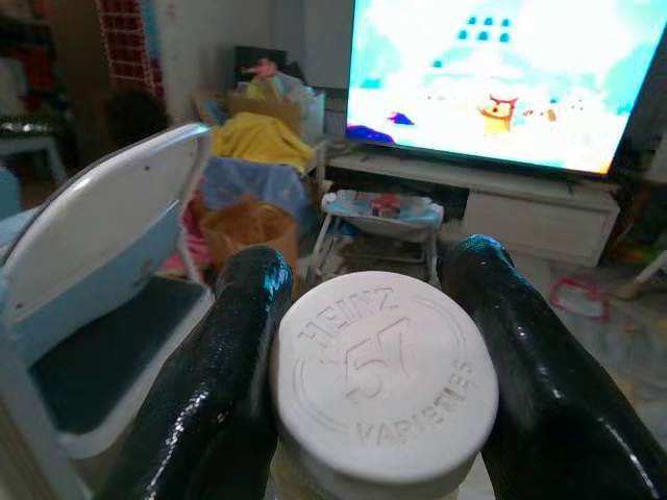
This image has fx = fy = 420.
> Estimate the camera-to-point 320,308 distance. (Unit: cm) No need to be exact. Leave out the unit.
7
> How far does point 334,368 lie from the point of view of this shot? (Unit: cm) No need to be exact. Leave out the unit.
7
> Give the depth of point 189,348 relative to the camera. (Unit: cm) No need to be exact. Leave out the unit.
6
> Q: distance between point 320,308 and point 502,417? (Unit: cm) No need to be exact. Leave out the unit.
3
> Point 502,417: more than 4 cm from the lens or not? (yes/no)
yes
